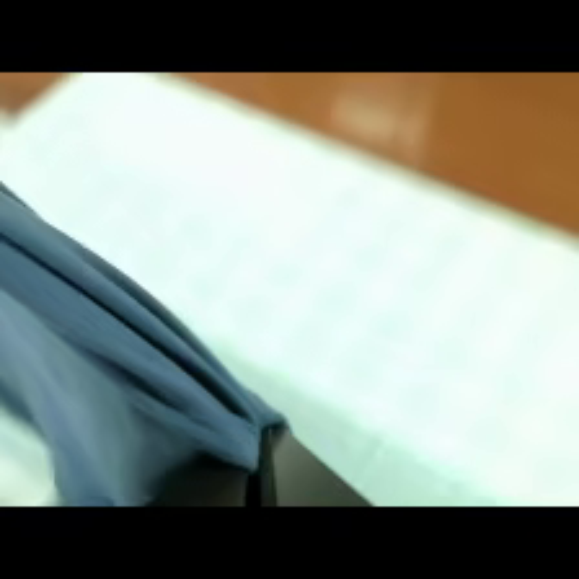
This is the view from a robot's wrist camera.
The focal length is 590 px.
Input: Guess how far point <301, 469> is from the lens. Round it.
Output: Somewhere near 0.15 metres.
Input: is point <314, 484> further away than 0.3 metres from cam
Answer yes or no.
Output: no
